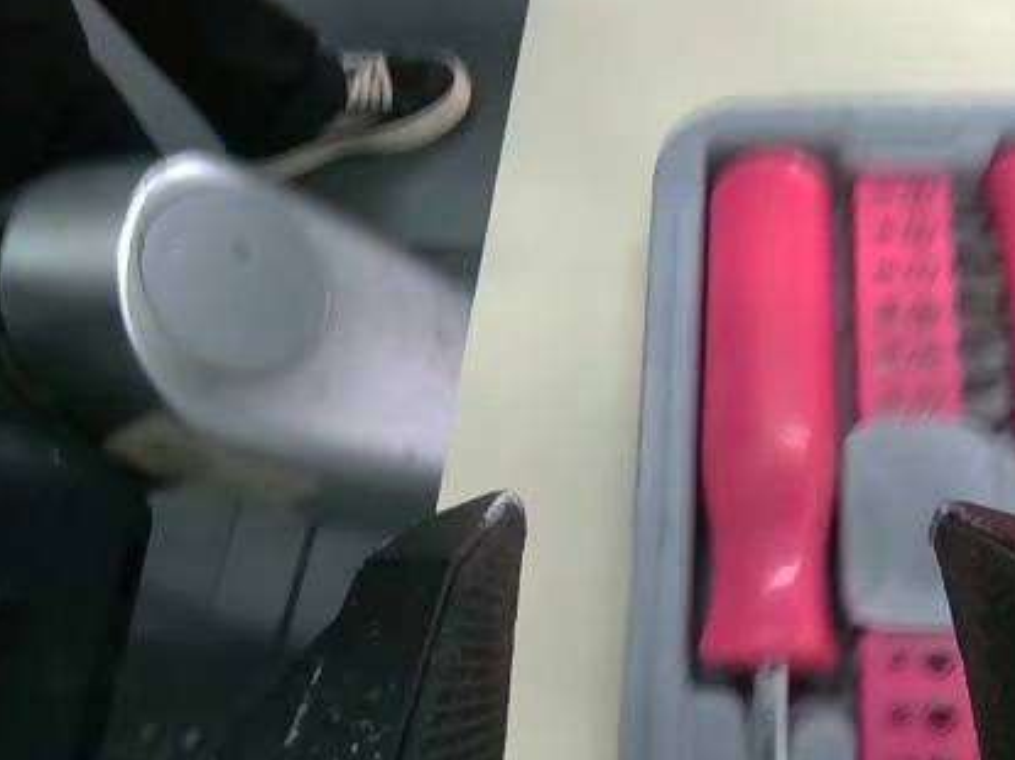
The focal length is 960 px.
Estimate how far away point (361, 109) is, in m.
1.042
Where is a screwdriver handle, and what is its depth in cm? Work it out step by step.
Position in the image: (761, 449)
Opposite edges: (702, 409), (839, 409)
Span in the image = 839 - 702 = 137 px
True span ≈ 2.2 cm
Depth = focal length * true span / span in the image = 960 * 2.2 / 137 = 15.4 cm
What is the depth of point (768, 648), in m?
0.139
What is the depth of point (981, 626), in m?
0.093
